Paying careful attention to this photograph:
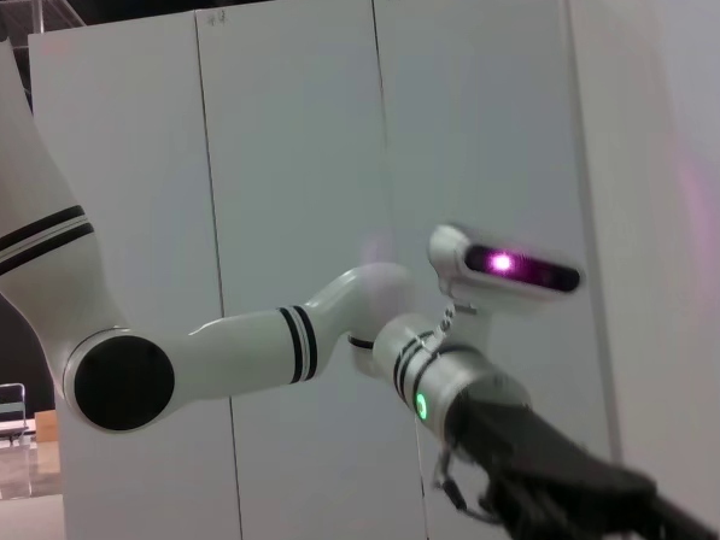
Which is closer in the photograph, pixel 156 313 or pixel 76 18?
pixel 156 313

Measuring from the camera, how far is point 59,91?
4.656 feet

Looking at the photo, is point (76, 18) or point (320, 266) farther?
point (76, 18)

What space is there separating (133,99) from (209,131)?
158 mm

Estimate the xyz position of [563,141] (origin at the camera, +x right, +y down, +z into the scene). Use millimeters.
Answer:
(385, -243, 1381)

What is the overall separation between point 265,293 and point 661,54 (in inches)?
31.22

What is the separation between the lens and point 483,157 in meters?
1.391

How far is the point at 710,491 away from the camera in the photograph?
3.298 ft

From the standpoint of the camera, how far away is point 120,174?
4.648 ft

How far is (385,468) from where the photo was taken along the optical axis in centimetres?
139.5

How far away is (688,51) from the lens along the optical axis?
3.071 ft

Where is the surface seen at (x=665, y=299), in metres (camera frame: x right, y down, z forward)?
(0.453, 0.044, 1.089)

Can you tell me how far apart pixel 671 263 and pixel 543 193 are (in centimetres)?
36.7

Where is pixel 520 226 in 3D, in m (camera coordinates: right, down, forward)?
(0.305, -0.084, 1.385)

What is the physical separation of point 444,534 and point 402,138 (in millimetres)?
760

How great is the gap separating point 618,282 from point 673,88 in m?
0.386

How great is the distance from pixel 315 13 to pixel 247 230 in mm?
436

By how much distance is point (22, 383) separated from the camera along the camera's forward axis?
168.26 inches

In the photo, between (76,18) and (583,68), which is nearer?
(583,68)

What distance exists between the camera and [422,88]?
4.586 feet

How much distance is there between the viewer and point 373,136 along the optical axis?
140.1 cm
